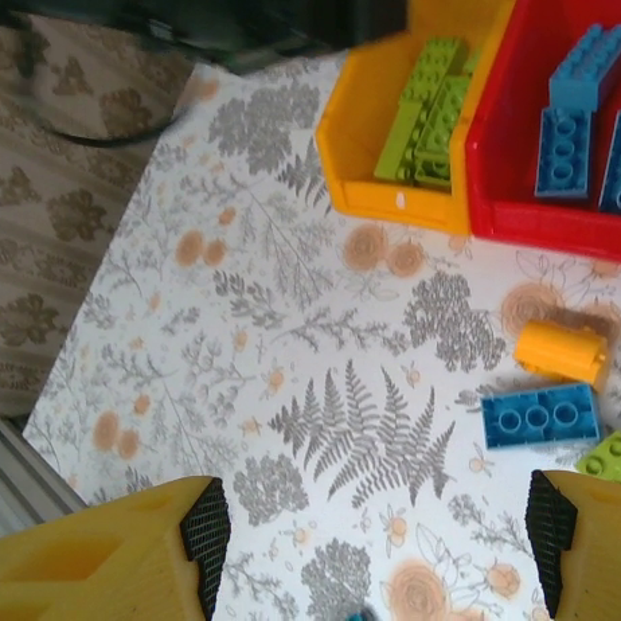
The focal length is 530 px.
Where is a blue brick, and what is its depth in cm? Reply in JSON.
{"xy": [584, 79], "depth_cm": 32.1}
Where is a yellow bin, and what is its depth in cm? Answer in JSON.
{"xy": [469, 8], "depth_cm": 38.3}
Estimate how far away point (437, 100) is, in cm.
38.3
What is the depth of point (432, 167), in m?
0.392
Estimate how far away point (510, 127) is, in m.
0.333
